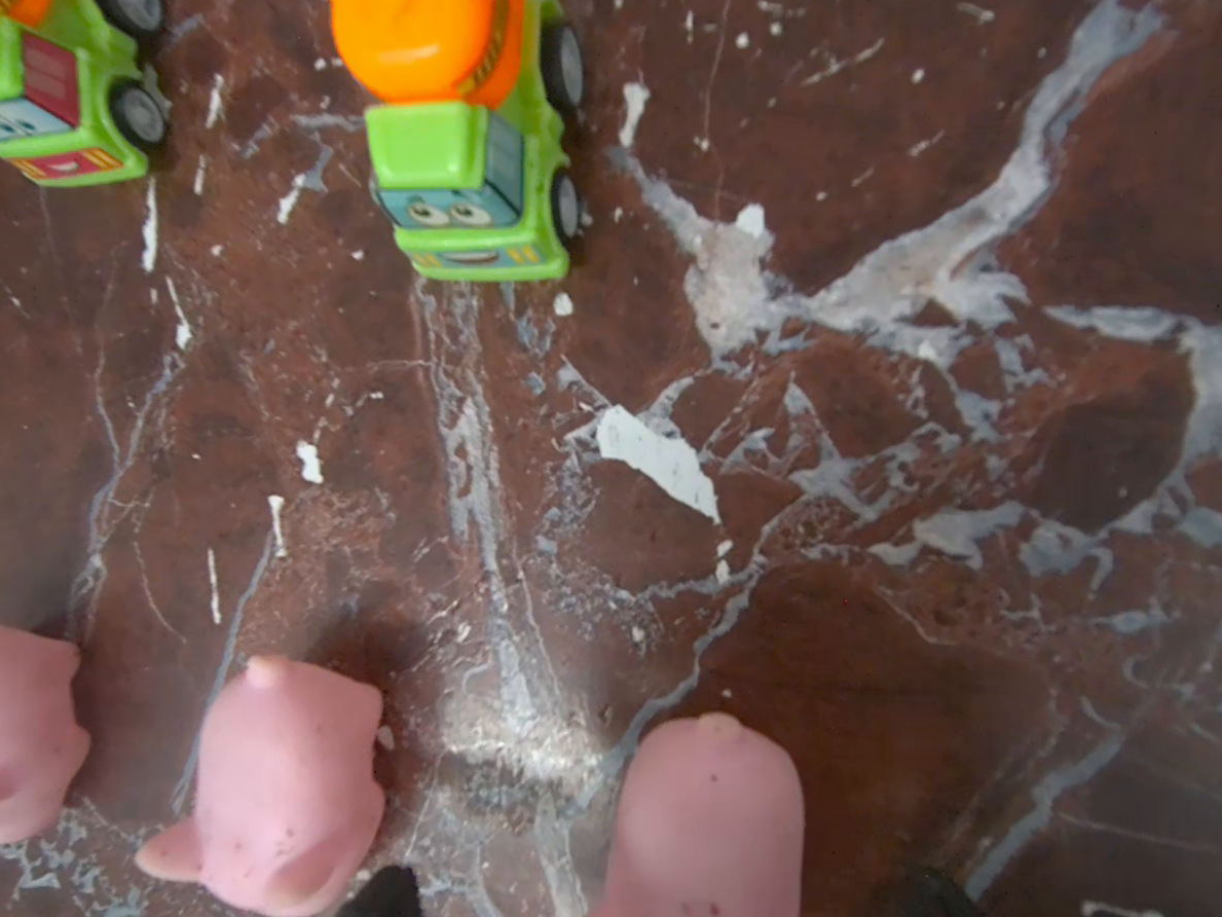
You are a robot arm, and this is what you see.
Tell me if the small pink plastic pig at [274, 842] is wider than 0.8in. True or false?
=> true
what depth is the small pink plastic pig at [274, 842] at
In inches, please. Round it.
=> about 5in
